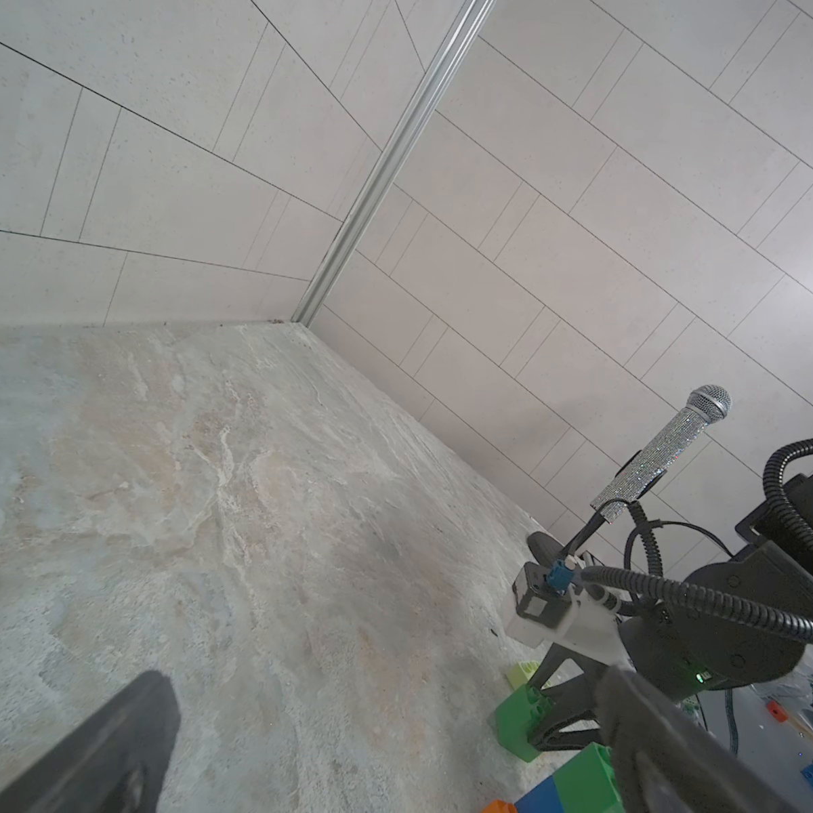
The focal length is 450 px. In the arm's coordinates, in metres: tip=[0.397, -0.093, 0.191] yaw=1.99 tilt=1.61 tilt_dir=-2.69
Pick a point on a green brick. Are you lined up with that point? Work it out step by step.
Green brick: at (525, 706)
Where the gripper would land if lowered vertically: below the picture
Offset right in the picture ≈ 0.224 m
Offset up in the picture ≈ 0.176 m
Picture right, in the arm's axes = (cos(yaw), sin(yaw)) = (cos(1.99), sin(1.99)) = (-0.407, 0.913)
Picture up, in the arm's axes = (-sin(yaw), cos(yaw)) = (-0.913, -0.407)
Move = offset right × picture right + offset up × picture up = 0.224 × (-0.407, 0.913) + 0.176 × (-0.913, -0.407) = (-0.252, 0.133) m
New position = tip + move = (0.397, -0.093) + (-0.252, 0.133) = (0.145, 0.040) m
Length of the move = √((-0.252)² + 0.133²) = 0.285 m
Lined up (within 0.02 m)? 0.285 ≥ 0.02, so no
